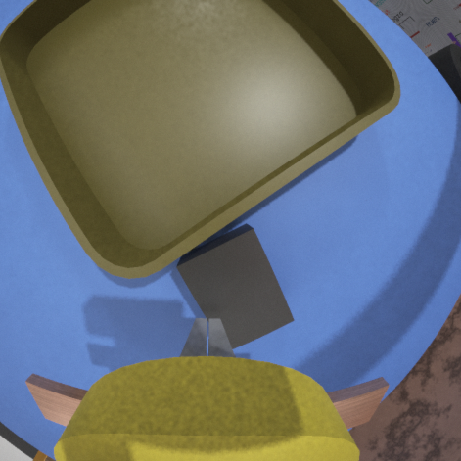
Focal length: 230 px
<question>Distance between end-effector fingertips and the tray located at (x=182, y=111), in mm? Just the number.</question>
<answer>131</answer>
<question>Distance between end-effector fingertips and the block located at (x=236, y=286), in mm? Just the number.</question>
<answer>26</answer>
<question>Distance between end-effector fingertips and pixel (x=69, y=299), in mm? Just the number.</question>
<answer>117</answer>
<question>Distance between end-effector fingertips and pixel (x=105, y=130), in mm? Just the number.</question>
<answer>139</answer>
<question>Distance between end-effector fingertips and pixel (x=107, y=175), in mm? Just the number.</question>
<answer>112</answer>
